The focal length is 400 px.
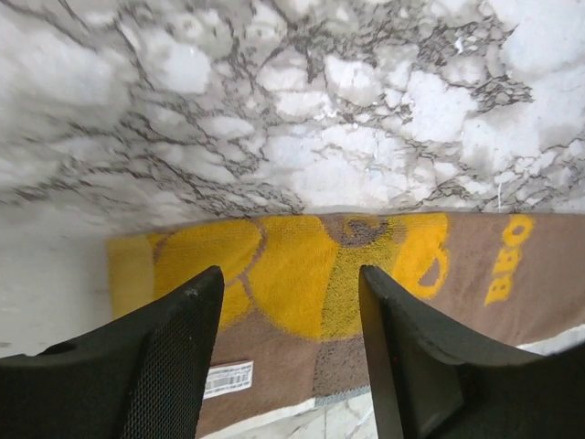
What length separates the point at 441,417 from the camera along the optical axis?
0.198 feet

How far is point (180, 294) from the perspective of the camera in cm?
11.1

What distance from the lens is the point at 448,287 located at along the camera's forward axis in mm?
283

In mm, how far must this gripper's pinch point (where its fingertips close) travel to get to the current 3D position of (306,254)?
67

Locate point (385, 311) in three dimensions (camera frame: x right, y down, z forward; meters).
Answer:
(0.024, 0.024, 0.101)

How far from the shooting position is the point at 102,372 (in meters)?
0.06

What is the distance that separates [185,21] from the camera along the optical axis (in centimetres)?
17.2

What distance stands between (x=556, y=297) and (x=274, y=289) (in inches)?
12.08

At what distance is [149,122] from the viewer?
17.5 centimetres

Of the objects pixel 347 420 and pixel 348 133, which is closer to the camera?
pixel 348 133

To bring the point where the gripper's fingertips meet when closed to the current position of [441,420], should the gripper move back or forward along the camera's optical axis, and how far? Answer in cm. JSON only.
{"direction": "back", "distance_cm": 8.8}

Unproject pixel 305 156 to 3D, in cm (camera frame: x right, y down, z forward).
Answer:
(0.7, -3.4, 21.4)

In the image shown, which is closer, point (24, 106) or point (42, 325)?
point (24, 106)

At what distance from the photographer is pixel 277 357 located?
231 mm

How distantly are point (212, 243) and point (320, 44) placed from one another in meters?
0.11

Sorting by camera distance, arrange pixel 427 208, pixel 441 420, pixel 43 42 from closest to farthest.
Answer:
pixel 441 420 < pixel 43 42 < pixel 427 208

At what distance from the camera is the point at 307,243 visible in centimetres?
21.2

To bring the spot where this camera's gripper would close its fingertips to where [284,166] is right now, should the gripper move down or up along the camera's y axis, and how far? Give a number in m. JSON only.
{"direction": "up", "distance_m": 0.048}

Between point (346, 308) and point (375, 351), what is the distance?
0.13 metres

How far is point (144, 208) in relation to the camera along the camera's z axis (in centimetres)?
18.2

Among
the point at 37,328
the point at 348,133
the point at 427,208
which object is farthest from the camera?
the point at 427,208

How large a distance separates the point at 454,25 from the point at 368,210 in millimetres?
126

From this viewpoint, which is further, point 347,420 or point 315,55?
point 347,420

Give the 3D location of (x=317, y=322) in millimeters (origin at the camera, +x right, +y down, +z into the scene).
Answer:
(15, 62, 236)

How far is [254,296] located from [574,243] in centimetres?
31.9

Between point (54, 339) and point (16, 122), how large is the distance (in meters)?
0.09

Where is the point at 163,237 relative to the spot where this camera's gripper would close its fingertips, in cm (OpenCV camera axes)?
(-5.8, -1.2, 3.4)
